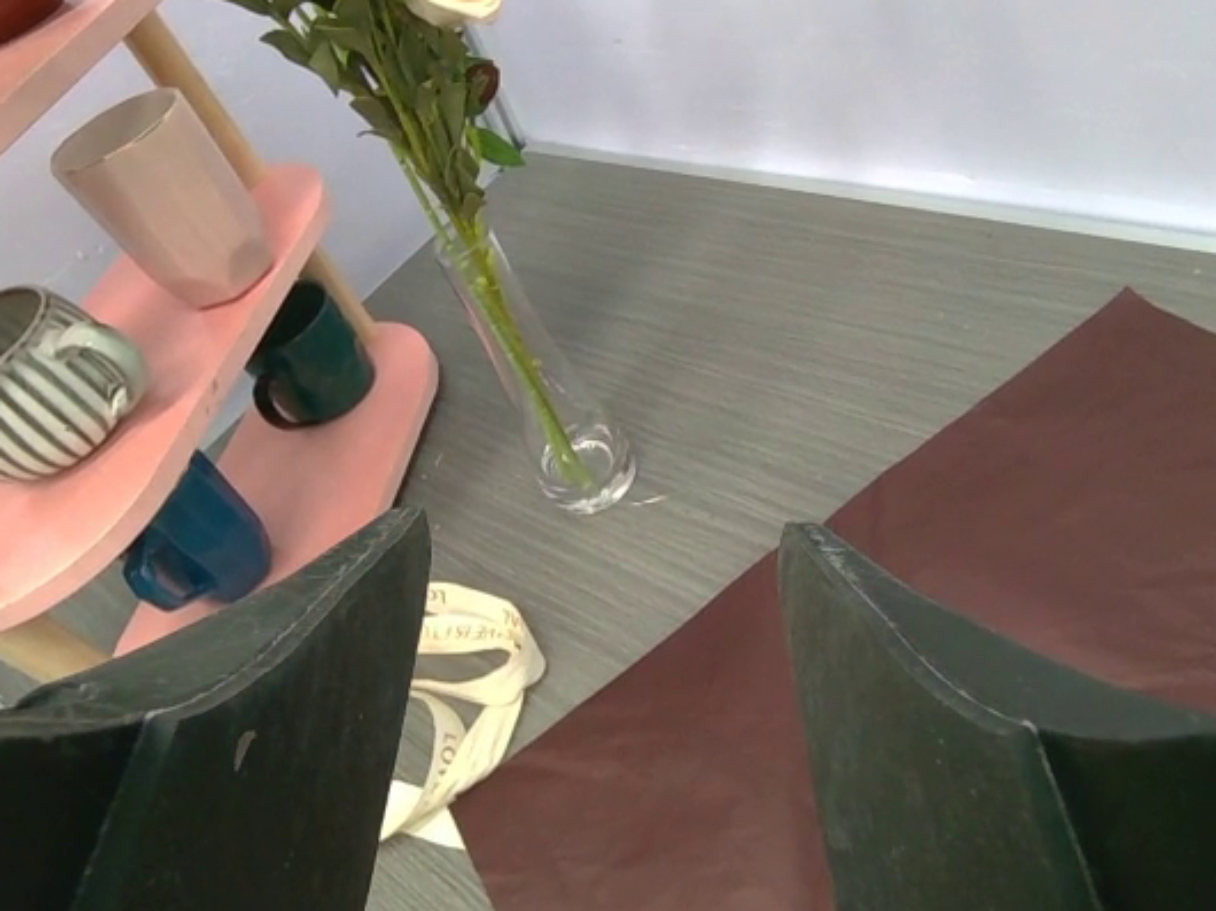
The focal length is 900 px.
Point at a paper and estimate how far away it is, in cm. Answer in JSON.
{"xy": [1095, 503], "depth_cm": 49.2}
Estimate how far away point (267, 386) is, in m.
0.66
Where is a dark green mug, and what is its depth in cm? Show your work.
Position in the image: (315, 352)
Edges: (253, 397), (352, 326)
Apparent size = √((352 - 253)² + (397 - 326)²) = 122 px
True size ≈ 9.6 cm
Depth = focal length · true size / apparent size = 900 · 9.6 / 122 = 70.8 cm
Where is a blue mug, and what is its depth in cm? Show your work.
Position in the image: (200, 538)
Edges: (165, 608), (242, 497)
Apparent size = √((242 - 165)² + (608 - 497)²) = 135 px
True size ≈ 8.6 cm
Depth = focal length · true size / apparent size = 900 · 8.6 / 135 = 57.3 cm
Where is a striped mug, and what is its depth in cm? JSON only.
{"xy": [5, 377], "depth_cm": 44.0}
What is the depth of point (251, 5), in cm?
34.0
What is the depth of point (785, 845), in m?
0.43
